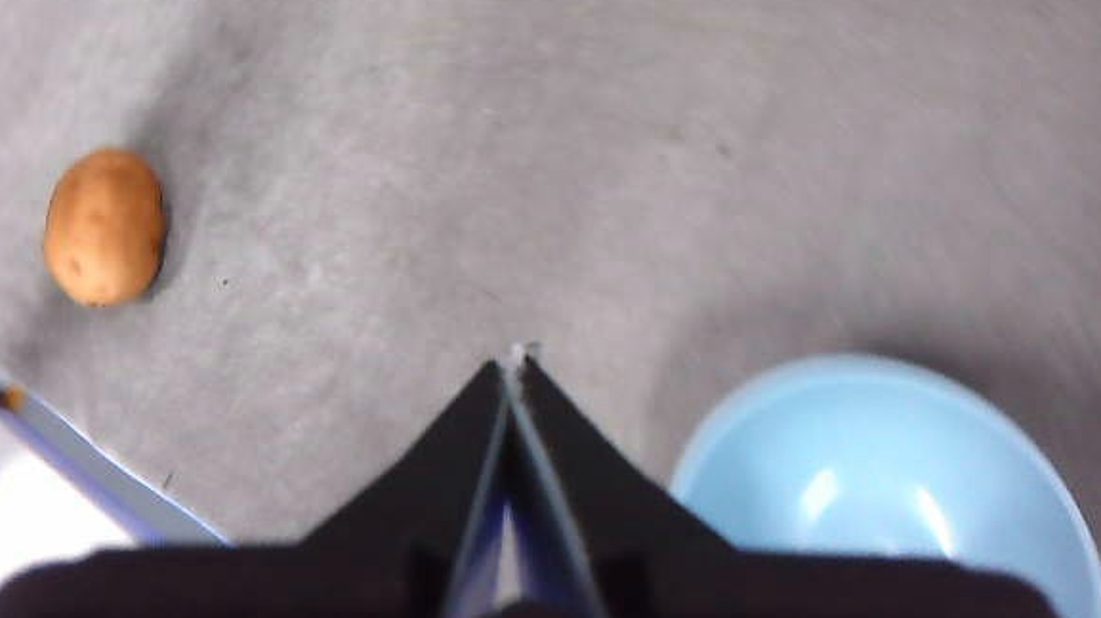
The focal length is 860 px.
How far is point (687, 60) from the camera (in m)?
0.399
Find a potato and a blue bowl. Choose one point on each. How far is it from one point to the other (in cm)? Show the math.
Potato: at (105, 226), depth: about 47.9 cm
Blue bowl: at (869, 454), depth: about 29.7 cm
Difference across the image: about 35.7 cm
Depth difference = 47.9 - 29.7 = 18.2 cm
Total distance = sqrt(difference across the image^2 + depth difference^2) = sqrt(35.7^2 + 18.2^2) = 40.1 cm
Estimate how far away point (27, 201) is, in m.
0.601
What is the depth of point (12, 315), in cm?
56.4
